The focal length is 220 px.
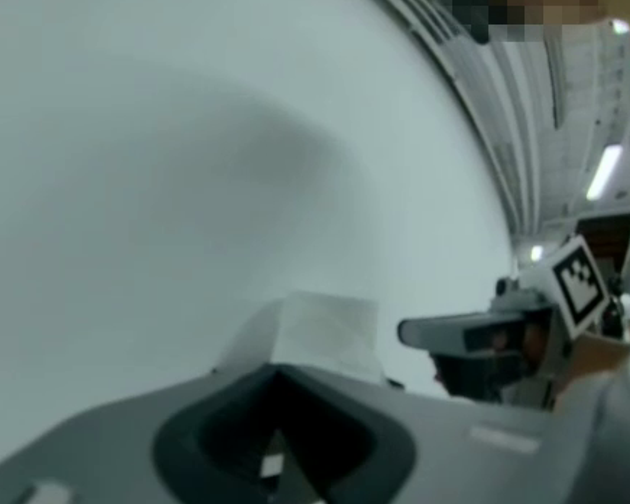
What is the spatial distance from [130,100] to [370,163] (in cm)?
37.3

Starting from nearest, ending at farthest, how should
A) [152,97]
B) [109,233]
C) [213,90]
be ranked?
[109,233], [152,97], [213,90]

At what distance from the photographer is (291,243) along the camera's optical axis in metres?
0.257

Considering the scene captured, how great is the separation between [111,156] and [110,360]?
18.3 cm

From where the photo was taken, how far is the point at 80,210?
11.6cm

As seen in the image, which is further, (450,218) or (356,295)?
(450,218)

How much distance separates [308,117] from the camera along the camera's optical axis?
29.9 cm

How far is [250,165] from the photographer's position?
230 millimetres

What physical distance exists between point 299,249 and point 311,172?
0.357ft

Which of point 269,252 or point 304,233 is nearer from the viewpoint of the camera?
point 269,252

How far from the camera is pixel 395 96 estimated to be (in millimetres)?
537

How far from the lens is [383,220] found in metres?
0.397

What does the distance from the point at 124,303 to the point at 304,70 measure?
41.9 cm

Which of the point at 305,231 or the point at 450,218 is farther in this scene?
the point at 450,218

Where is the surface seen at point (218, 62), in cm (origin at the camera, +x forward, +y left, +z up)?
(21.0, 11.1, 24.6)

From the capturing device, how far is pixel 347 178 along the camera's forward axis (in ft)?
1.114

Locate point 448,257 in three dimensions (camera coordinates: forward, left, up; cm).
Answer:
(63.9, -41.1, -1.6)

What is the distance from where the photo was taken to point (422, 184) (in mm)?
551

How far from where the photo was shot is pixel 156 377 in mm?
146

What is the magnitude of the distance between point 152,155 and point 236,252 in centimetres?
12.7

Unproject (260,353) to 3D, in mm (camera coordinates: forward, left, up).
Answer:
(217, 56, -110)

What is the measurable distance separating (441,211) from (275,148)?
0.573 meters

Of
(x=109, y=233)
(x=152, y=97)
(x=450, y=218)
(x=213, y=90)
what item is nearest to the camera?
(x=109, y=233)
